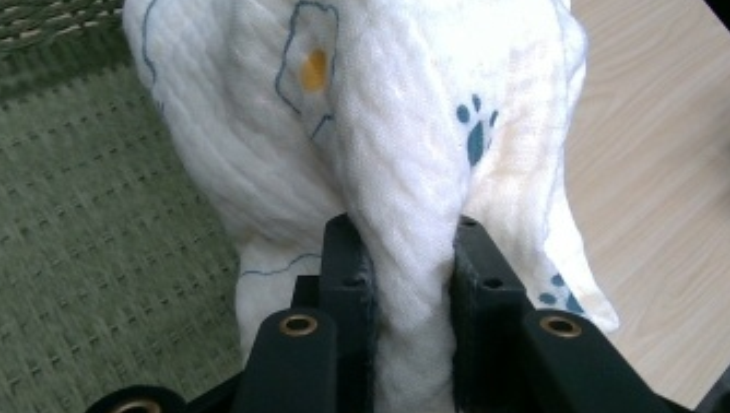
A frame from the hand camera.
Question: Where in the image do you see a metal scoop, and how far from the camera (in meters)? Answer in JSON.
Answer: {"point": null, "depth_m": null}

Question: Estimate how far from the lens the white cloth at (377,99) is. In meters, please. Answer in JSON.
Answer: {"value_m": 0.084}

